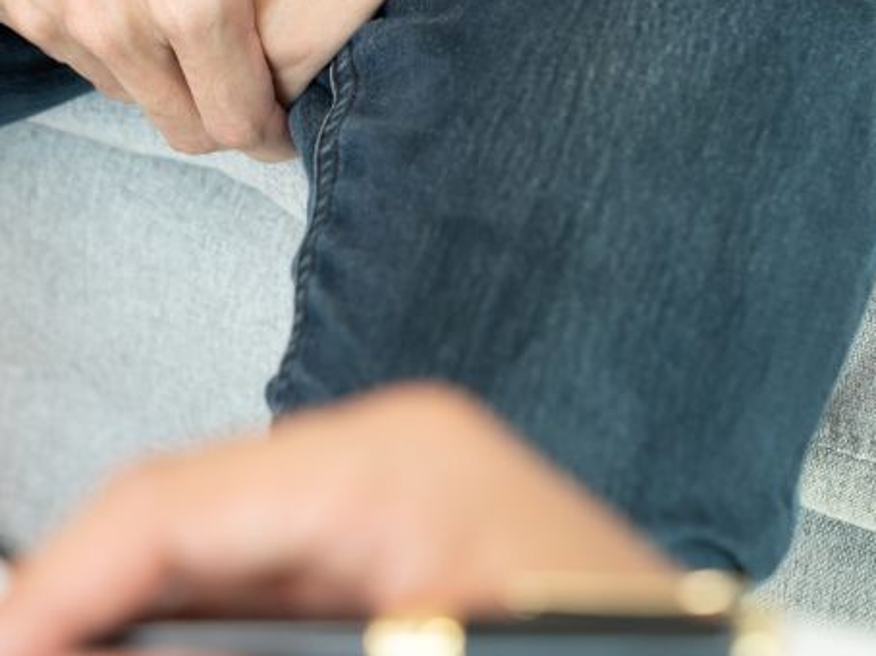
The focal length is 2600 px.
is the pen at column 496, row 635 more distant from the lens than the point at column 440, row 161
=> no
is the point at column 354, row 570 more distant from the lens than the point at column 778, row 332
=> no
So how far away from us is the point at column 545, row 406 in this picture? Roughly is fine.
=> 58cm
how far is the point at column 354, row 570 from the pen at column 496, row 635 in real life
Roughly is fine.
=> 4cm
